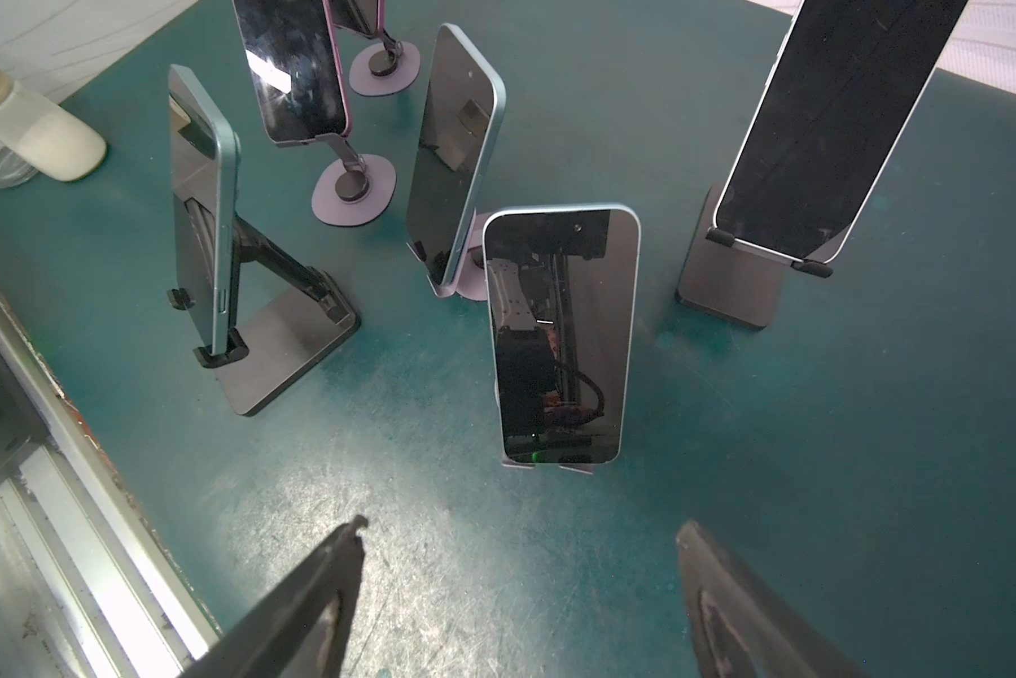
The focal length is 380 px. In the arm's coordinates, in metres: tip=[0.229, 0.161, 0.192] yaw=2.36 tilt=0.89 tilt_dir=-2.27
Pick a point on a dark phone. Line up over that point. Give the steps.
Dark phone: at (288, 29)
Going straight down, the gripper lands at: (541, 521)
Gap right in the image ≈ -0.179 m
Gap up in the image ≈ 0.317 m
Image right, in the arm's axes = (cos(yaw), sin(yaw)) = (cos(2.36), sin(2.36)) = (-0.710, 0.704)
Image up, in the arm's axes = (-sin(yaw), cos(yaw)) = (-0.704, -0.710)
Move = gap right * image right + gap up * image up = -0.179 * (-0.710, 0.704) + 0.317 * (-0.704, -0.710) = (-0.096, -0.351) m
Goal = tip + move = (0.229, 0.161) + (-0.096, -0.351) = (0.133, -0.190) m
Distance to move = sqrt((-0.096)^2 + (-0.351)^2) = 0.364 m
Lined up before the move (within 0.02 m)? 0.364 >= 0.02, so no
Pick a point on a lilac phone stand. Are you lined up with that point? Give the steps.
Lilac phone stand: at (355, 187)
Going straight down, the gripper lands at: (541, 521)
Gap right in the image ≈ -0.173 m
Gap up in the image ≈ 0.275 m
Image right, in the arm's axes = (cos(yaw), sin(yaw)) = (cos(2.36), sin(2.36)) = (-0.710, 0.704)
Image up, in the arm's axes = (-sin(yaw), cos(yaw)) = (-0.704, -0.710)
Move = gap right * image right + gap up * image up = -0.173 * (-0.710, 0.704) + 0.275 * (-0.704, -0.710) = (-0.071, -0.317) m
Goal = tip + move = (0.229, 0.161) + (-0.071, -0.317) = (0.158, -0.156) m
Distance to move = sqrt((-0.071)^2 + (-0.317)^2) = 0.325 m
Lined up (within 0.02 m)? 0.325 >= 0.02, so no
